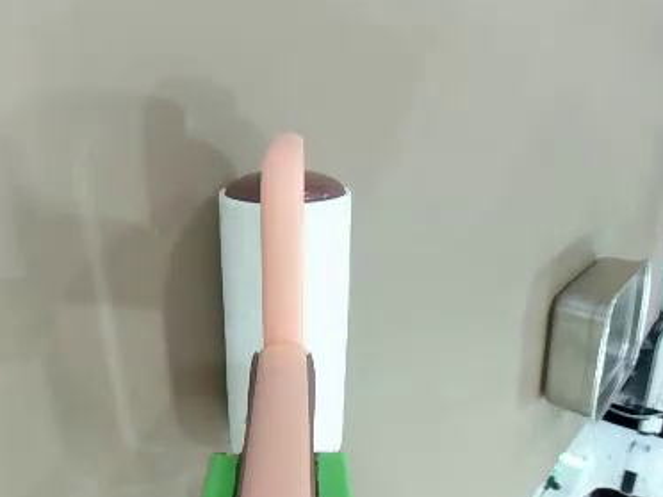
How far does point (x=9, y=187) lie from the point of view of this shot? 0.173 meters
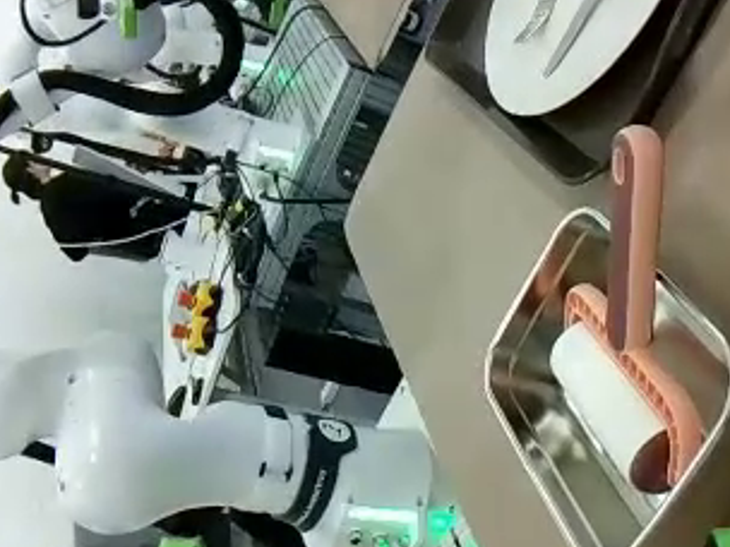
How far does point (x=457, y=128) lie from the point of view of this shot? 0.786 meters
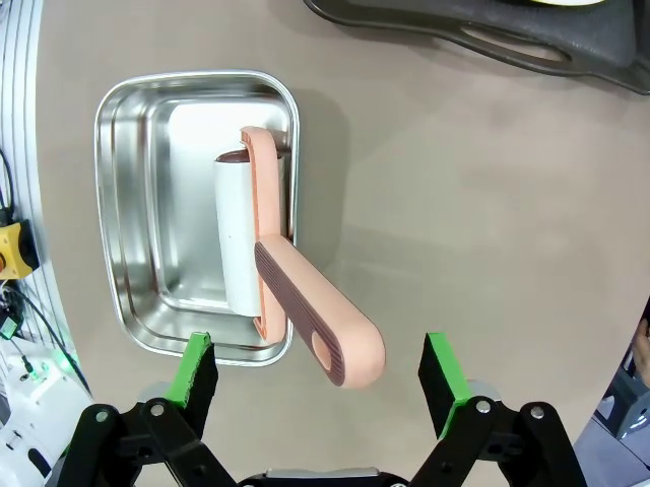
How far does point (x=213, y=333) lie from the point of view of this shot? 0.262 meters
